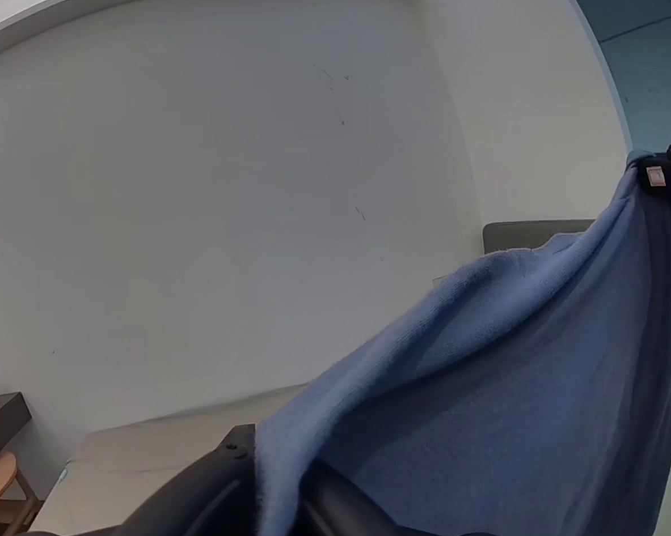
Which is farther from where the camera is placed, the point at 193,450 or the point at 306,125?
the point at 306,125

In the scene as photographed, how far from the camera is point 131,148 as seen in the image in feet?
3.26

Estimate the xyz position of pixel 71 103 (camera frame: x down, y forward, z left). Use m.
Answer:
(-0.704, 0.878, 0.998)

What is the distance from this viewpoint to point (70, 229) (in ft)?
3.02

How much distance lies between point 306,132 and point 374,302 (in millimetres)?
760

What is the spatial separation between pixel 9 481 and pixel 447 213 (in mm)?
2055

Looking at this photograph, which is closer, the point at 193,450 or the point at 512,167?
the point at 193,450

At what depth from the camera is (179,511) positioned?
51mm

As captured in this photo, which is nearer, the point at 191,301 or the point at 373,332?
the point at 191,301

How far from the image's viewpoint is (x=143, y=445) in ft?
2.94

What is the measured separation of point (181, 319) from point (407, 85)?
1.47 meters

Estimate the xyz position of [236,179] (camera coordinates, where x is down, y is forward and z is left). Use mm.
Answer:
(-341, 1148, 360)

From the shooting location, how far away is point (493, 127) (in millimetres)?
1343

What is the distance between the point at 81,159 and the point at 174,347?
2.747 ft

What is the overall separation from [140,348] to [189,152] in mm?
786

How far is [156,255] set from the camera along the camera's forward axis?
1.05 meters

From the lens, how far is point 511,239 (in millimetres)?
1374

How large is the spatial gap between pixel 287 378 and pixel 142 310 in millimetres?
642

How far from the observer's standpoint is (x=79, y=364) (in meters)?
0.95

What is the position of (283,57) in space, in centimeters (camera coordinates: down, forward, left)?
(-90.7, 119.2, 17.1)

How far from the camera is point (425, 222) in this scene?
4.794ft
